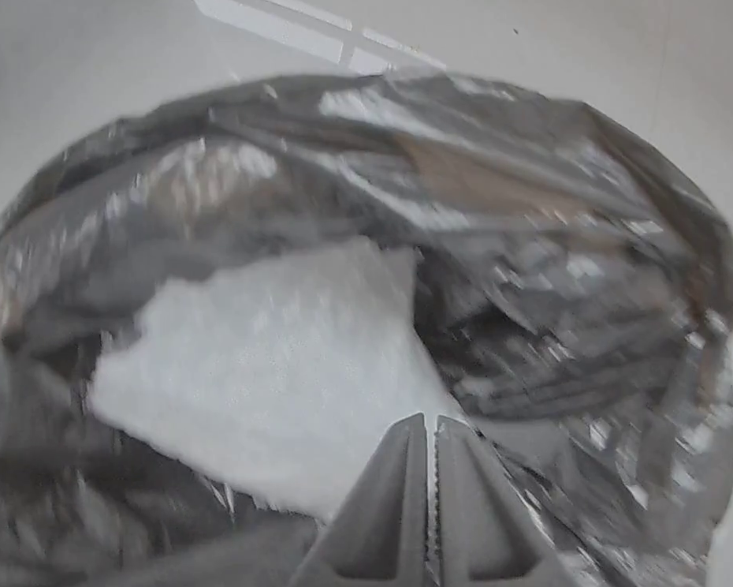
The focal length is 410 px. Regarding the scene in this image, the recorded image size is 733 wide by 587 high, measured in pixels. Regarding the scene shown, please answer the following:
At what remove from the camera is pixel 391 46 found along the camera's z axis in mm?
291

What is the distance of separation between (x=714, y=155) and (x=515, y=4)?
313mm

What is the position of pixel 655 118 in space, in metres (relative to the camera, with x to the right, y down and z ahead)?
(0.308, -0.176, 0.342)

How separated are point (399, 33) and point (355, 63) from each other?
0.047 meters

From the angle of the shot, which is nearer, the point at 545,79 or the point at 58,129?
the point at 58,129

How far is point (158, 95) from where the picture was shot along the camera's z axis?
0.272 meters

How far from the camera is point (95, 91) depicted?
263mm

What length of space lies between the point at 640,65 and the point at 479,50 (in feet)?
0.649

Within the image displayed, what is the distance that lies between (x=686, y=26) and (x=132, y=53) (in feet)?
1.928

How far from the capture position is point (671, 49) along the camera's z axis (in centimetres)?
32.9

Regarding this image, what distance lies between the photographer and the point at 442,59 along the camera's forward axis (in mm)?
299

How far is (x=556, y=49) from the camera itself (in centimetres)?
31.1

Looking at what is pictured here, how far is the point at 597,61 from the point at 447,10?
0.544 ft

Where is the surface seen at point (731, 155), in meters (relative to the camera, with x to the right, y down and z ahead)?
(0.457, -0.153, 0.369)

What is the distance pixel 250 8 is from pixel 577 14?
0.311m

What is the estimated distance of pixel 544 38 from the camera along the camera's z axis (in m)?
0.307

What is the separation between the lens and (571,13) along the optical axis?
0.305 metres

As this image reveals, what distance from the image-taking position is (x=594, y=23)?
310 mm

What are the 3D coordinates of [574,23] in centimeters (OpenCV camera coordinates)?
(20.1, -25.8, 30.8)
